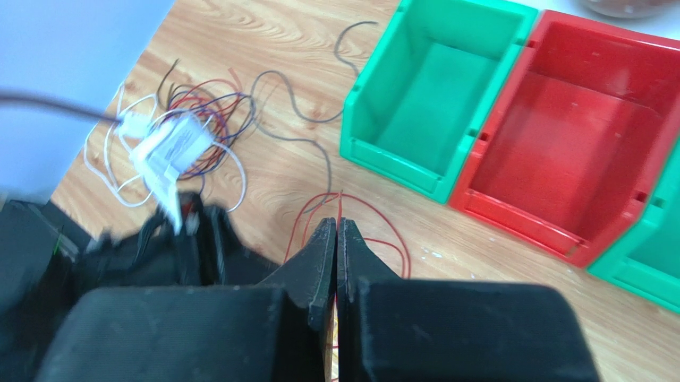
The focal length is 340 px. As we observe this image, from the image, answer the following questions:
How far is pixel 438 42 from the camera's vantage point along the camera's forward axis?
38.5 centimetres

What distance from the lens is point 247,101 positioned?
1.472ft

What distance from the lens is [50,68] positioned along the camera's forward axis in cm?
48.2

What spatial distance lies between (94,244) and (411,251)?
269 mm

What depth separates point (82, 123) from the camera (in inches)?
21.25

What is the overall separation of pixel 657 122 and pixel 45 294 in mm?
408

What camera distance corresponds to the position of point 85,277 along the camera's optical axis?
0.203m

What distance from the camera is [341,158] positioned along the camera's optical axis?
15.49 inches

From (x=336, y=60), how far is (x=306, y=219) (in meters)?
0.201

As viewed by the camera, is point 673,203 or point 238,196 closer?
point 673,203

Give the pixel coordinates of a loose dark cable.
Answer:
(329, 165)

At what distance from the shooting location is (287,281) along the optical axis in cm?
8.1

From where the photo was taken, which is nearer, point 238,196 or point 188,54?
point 238,196

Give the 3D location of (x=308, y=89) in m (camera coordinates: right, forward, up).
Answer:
(-0.033, 0.426, 0.124)

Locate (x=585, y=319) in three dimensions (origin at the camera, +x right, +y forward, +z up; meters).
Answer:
(0.217, 0.295, -0.113)

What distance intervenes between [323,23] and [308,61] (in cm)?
5.7

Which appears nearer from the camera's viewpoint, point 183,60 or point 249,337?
point 249,337

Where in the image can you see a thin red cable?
[339, 206]

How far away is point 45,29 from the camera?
1.506 feet
